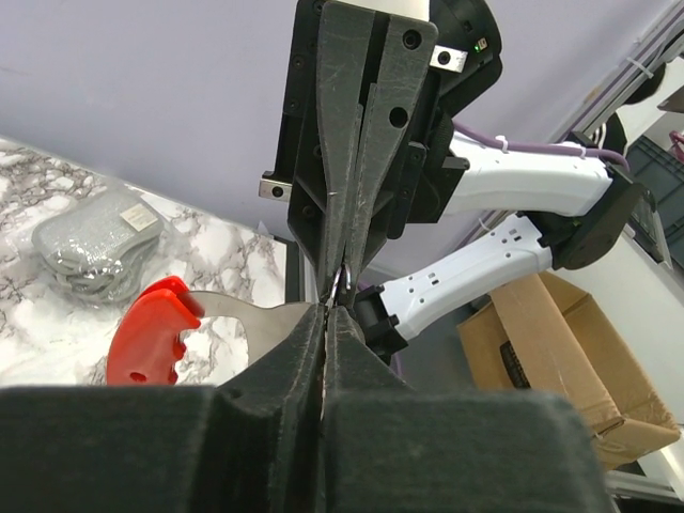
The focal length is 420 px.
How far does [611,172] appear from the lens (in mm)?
396

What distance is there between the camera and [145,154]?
0.657 metres

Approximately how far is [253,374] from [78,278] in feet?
1.481

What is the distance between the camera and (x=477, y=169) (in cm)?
33.5

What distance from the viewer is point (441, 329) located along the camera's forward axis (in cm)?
80.2

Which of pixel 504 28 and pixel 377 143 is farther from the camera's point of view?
pixel 504 28

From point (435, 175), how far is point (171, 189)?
0.534 metres

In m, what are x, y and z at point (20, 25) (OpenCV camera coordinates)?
(-0.412, -0.300, 0.528)

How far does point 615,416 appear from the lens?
0.517 m

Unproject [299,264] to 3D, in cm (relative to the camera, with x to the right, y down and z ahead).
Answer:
(-7.8, 0.5, 72.5)

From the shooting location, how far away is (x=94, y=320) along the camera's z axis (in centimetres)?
46.6

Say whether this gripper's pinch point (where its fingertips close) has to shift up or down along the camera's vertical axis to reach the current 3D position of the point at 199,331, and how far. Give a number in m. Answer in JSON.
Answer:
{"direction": "down", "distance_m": 0.070}

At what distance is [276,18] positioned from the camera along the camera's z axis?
546mm

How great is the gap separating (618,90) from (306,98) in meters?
0.649

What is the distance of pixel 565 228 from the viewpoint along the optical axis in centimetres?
43.7

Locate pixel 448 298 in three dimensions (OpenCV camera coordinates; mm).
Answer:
(119, 43, 483)

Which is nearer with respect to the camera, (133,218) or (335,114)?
(335,114)

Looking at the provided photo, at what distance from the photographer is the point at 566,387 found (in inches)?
22.20

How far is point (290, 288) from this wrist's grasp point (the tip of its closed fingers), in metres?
0.530

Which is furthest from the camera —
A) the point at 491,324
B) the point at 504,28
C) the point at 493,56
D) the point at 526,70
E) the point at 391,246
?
the point at 391,246

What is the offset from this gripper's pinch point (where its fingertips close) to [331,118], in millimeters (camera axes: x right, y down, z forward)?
(1, -75, 16)

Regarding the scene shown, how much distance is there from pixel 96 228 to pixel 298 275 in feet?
1.032

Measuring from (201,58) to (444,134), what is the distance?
1.399 feet

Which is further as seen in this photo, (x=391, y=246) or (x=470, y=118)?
(x=391, y=246)

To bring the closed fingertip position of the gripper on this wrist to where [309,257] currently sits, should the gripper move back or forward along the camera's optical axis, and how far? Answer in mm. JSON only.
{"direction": "forward", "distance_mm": 29}

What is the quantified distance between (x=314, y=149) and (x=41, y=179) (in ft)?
1.791

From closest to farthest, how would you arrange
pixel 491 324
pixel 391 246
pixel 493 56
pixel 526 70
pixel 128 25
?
1. pixel 493 56
2. pixel 128 25
3. pixel 526 70
4. pixel 491 324
5. pixel 391 246
